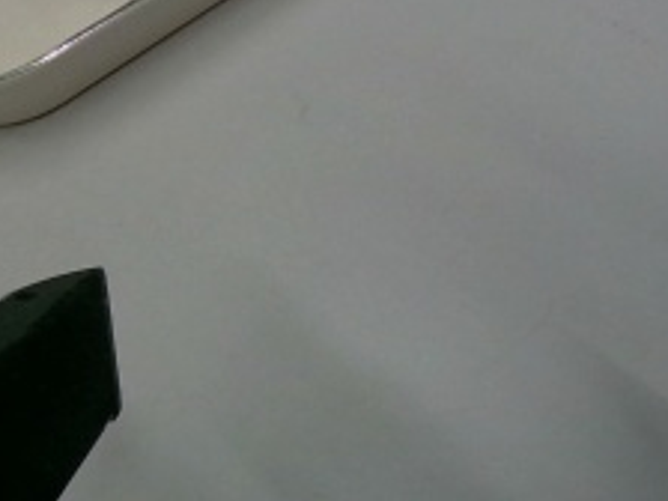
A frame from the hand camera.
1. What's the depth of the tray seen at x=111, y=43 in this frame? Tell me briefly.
Around 16.4 centimeters.
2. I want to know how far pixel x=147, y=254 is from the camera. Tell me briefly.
Pixel x=147, y=254 sits about 14.1 centimeters away.
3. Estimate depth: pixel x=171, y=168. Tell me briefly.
It's roughly 15.5 centimeters from the lens.
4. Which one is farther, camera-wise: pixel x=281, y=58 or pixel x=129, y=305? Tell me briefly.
That's pixel x=281, y=58.
